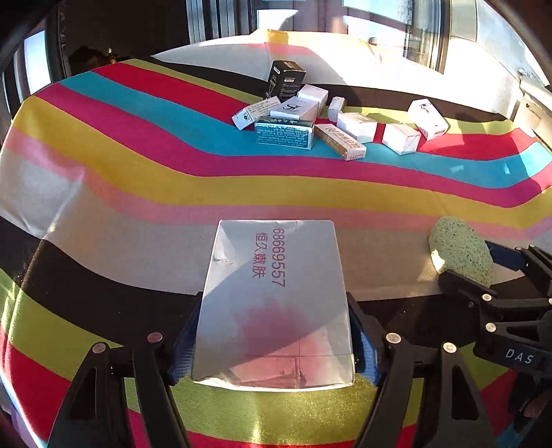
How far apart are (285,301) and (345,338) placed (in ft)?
0.101

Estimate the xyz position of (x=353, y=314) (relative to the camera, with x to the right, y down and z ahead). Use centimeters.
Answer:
(3.7, 3.5, 8.9)

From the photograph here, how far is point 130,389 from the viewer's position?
8.3 centimetres

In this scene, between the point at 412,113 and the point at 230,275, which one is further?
the point at 412,113

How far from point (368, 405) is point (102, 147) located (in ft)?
0.949

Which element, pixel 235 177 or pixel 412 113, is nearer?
pixel 235 177

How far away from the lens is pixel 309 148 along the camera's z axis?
0.769 feet

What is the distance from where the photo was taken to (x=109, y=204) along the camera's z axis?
0.472 ft

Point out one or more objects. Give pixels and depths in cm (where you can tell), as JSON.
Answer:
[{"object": "flat silver box", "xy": [276, 296], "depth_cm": 9.2}, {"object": "sponge", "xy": [459, 248]}]

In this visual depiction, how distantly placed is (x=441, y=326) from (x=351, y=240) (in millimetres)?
95

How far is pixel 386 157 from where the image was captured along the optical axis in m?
0.234

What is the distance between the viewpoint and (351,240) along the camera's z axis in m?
0.151

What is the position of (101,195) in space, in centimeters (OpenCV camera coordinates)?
(-14.9, -3.7, 13.8)

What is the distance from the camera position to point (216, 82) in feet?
0.911

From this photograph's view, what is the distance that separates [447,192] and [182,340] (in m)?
0.293

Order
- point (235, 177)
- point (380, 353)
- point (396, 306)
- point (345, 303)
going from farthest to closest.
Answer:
point (235, 177), point (396, 306), point (345, 303), point (380, 353)

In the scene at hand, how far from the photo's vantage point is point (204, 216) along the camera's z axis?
0.552 feet

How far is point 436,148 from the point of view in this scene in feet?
0.842
